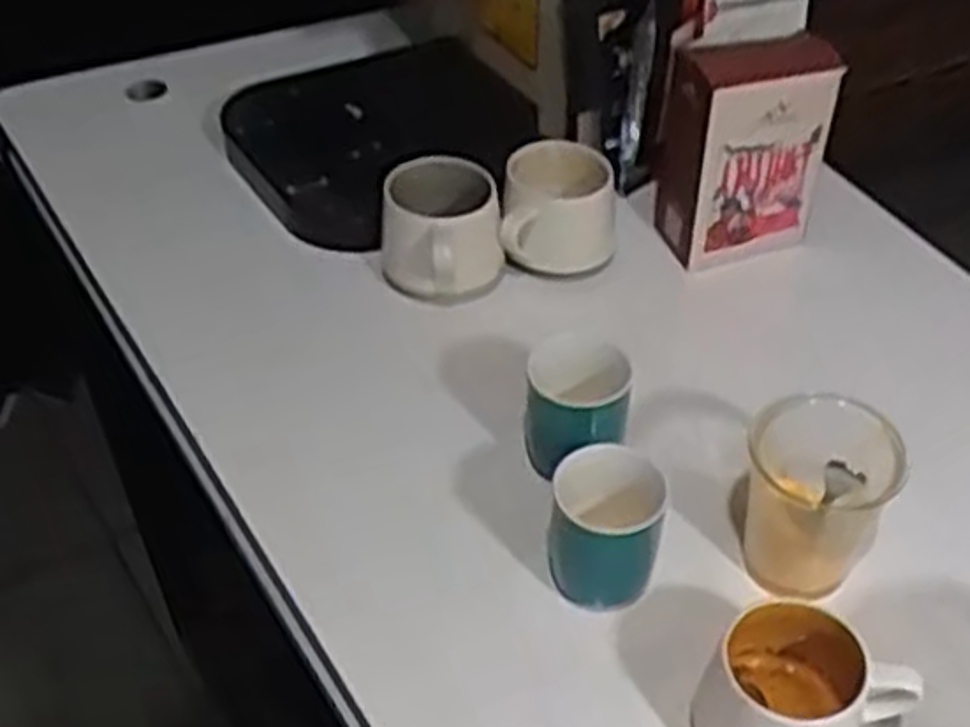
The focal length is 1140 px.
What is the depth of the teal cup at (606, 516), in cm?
67.0
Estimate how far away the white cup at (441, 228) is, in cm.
81.9
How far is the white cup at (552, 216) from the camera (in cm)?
85.3
